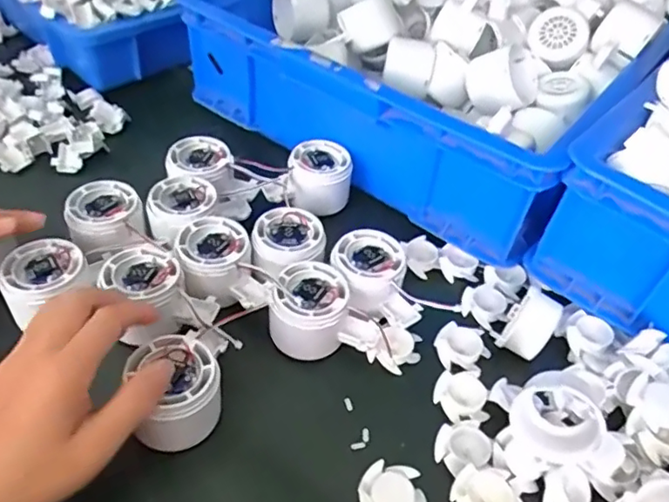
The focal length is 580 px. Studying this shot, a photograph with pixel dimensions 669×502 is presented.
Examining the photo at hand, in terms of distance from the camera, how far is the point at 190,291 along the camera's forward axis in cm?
43.3

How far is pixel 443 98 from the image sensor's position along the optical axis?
1.945 feet

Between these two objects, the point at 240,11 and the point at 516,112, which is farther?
the point at 240,11

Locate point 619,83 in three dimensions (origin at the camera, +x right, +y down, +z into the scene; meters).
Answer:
(0.262, -0.154, 0.529)

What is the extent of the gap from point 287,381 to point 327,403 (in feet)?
0.109

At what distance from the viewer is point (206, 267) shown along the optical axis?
16.83 inches

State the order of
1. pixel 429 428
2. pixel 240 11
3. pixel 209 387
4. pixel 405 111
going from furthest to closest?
pixel 240 11, pixel 405 111, pixel 429 428, pixel 209 387

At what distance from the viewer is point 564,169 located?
0.428m

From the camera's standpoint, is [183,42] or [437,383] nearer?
[437,383]

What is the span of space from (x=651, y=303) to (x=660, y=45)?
342 millimetres

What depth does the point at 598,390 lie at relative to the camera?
0.404 metres

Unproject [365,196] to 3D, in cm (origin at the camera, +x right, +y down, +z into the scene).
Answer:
(3.1, -5.5, 58.0)

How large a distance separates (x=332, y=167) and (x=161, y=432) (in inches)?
10.91

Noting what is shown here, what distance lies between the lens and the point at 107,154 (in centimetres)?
58.5

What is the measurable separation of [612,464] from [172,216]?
357 millimetres

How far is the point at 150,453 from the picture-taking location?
14.29 inches

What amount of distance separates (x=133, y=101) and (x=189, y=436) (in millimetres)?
421

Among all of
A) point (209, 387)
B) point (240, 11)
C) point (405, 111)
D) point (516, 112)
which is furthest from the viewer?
point (240, 11)

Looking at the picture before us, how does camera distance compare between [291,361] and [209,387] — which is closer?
[209,387]

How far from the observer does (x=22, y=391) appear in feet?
0.994

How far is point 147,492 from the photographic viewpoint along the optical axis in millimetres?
349

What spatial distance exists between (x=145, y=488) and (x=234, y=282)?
0.157m

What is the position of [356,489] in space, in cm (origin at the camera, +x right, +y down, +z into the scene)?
(1.4, 14.7, 35.7)
